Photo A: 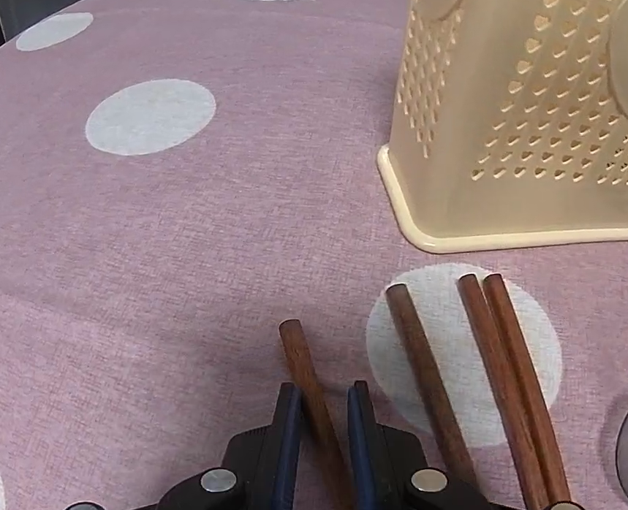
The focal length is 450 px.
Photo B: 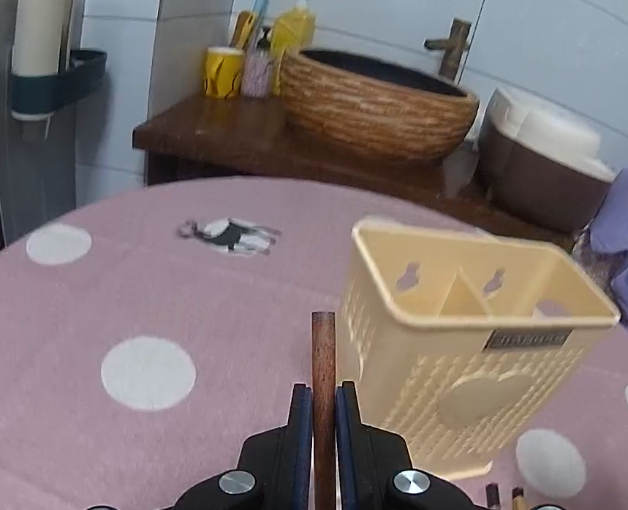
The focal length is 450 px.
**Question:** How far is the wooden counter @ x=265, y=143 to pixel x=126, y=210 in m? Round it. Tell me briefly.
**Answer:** Close to 0.32 meters.

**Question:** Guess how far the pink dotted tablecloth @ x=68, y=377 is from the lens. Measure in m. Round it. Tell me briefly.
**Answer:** Approximately 0.28 meters.

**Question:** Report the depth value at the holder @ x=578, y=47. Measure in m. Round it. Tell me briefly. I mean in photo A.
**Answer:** Somewhere near 0.10 meters.

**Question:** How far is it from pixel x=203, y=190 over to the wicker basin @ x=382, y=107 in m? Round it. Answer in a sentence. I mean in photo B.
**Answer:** It comes to 0.31 meters.

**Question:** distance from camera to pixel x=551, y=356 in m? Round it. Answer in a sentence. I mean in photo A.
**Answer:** It's roughly 0.14 meters from the lens.

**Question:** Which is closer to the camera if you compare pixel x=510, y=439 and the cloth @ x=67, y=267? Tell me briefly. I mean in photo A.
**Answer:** Closer: pixel x=510, y=439

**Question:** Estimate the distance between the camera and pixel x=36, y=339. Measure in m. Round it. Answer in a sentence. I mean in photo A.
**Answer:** That's 0.13 meters.

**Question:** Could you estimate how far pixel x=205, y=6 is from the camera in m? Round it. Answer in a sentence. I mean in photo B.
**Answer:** Its depth is about 0.83 meters.

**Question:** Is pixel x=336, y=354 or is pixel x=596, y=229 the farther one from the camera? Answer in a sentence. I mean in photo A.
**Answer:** Pixel x=596, y=229 sits farther back.

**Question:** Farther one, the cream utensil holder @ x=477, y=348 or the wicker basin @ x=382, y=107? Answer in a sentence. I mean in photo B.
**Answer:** The wicker basin sits farther back.

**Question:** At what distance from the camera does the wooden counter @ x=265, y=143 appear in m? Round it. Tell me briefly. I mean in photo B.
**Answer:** Estimated at 0.73 meters.

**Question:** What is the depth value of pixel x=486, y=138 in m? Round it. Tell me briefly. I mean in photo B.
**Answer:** Maybe 0.72 meters.

